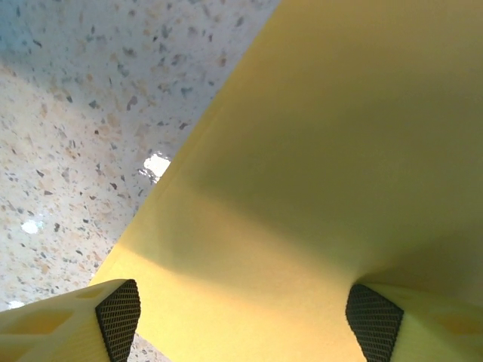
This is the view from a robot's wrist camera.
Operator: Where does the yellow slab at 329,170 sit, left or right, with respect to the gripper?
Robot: right
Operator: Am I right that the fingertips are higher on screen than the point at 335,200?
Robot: no
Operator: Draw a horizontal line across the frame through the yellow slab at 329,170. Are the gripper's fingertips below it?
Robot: yes
